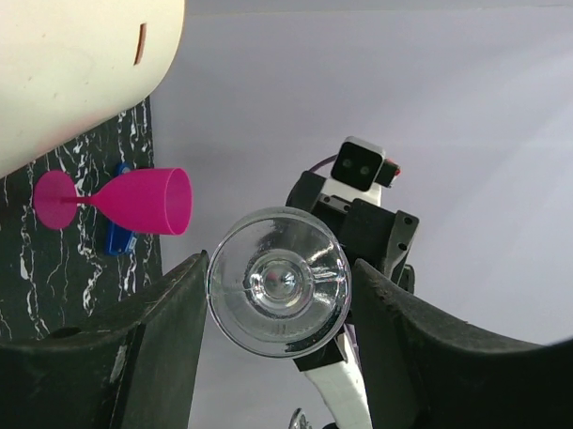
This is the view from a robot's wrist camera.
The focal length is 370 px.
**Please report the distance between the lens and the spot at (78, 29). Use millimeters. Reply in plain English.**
The depth of the spot at (78, 29) is 142 mm.

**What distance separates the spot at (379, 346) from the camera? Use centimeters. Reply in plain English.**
The spot at (379, 346) appears at a camera distance of 9.5 cm.

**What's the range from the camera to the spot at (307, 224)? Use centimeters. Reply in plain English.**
The range from the camera to the spot at (307, 224) is 14.0 cm.

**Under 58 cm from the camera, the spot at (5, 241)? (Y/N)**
Y.

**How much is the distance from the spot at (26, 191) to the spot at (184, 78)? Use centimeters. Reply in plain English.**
The direct distance between the spot at (26, 191) and the spot at (184, 78) works out to 43.1 cm.

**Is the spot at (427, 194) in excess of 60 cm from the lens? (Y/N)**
Y.

